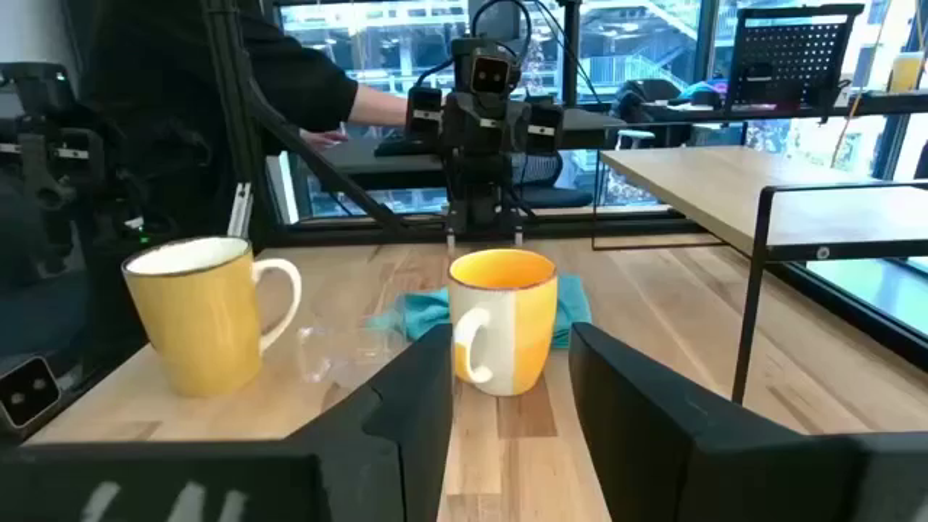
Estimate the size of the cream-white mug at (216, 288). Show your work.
Physical size ≈ 13.8 cm
Edges: (196, 238), (252, 378)
Size in pixels = √((252 - 196)² + (378 - 238)²) = 151 px
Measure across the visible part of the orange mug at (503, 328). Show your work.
Physical size ≈ 12.4 cm
Edges: (503, 248), (503, 396)
Size in pixels = 396 - 248 = 148 px
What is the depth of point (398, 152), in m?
1.248
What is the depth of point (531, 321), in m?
0.352
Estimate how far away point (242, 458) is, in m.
0.035
